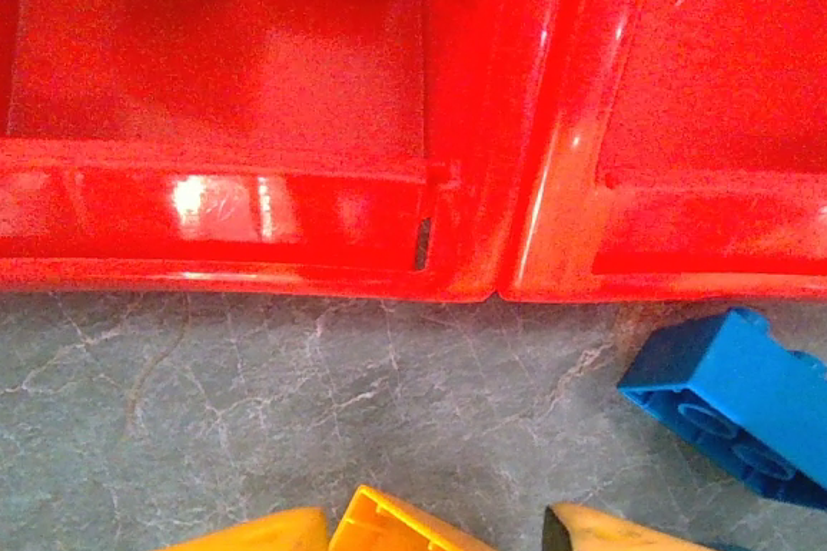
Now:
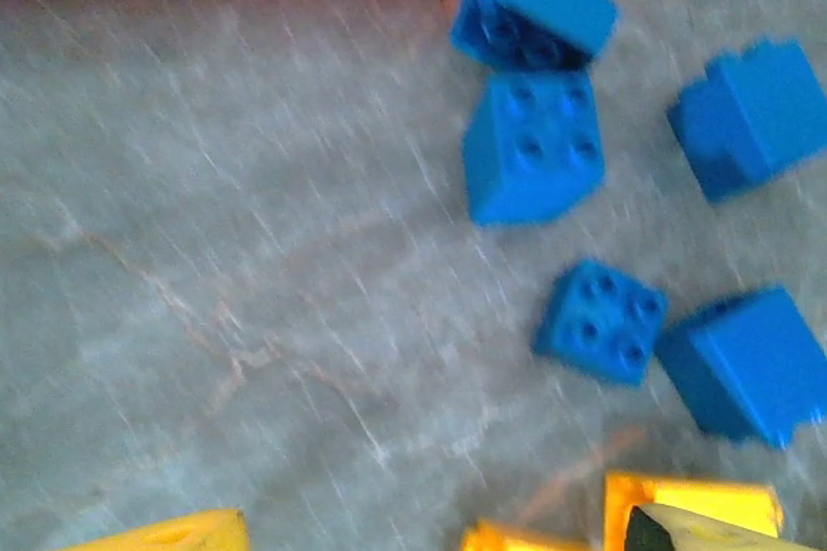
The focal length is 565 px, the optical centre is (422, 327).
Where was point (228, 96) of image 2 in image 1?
[296, 459]
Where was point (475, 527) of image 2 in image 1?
out of view
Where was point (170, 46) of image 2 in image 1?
[225, 376]
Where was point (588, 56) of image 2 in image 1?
out of view
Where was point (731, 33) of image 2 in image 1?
out of view
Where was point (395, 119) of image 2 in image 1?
[529, 507]
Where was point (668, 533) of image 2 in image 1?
on the gripper
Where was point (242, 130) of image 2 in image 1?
hidden
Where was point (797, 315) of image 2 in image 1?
out of view
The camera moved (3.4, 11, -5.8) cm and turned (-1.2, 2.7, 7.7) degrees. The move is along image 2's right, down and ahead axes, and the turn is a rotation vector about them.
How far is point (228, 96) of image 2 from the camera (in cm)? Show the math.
Same point in image 1: (296, 459)
Lens distortion: small
Corrected for the turn = (296, 459) rotated by (1.2, -2.7, -7.7) degrees = (287, 466)
Disparity in y = 466 - 96 = 370 px
Pixels from centre = 466 - 327 = 139 px
Depth = (focal length * move down - pixels from centre * move ahead) / disparity = (565 * 11 - 139 * (-5.8)) / 370 = (6215 - (-806.2)) / 370 = 7021.2 / 370 = 19.0 cm
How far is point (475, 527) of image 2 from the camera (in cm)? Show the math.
Same point in image 1: out of view, so can't triangulate
Depth by eye ~ 18.0 cm
